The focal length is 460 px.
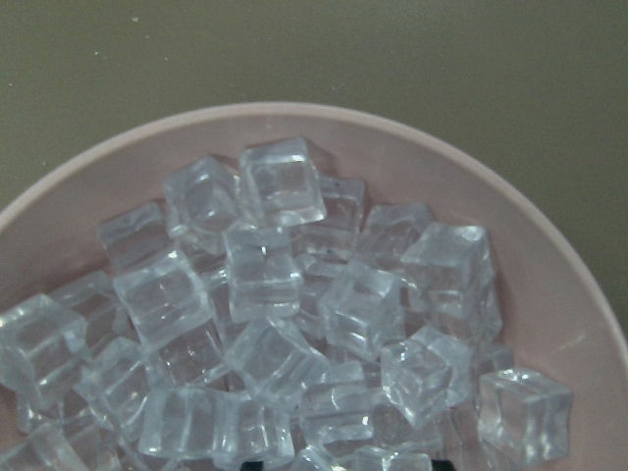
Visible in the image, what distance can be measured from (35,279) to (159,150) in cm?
5.6

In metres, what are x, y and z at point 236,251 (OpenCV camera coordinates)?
(-0.025, 0.004, 0.148)

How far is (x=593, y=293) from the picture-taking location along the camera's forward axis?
0.12 meters

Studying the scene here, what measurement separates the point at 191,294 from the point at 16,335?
0.169 feet

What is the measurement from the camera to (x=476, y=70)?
23.0 centimetres

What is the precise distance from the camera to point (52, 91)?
218mm

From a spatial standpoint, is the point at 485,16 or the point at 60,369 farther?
the point at 485,16

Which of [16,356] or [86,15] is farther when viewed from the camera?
[86,15]

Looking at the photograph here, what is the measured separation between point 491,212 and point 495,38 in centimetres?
14.0

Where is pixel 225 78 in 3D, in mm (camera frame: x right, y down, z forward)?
(-44, -78, 223)

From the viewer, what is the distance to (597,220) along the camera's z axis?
0.746 ft

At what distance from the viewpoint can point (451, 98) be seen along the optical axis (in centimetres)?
22.8

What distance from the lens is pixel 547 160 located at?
8.98 inches

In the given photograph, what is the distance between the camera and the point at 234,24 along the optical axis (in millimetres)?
225

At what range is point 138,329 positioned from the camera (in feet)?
0.49

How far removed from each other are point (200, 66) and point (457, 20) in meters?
0.13

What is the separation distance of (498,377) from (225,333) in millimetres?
93

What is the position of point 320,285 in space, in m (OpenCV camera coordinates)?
(0.002, 0.016, 0.156)

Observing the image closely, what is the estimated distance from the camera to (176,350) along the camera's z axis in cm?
15.2

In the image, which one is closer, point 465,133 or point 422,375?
point 422,375
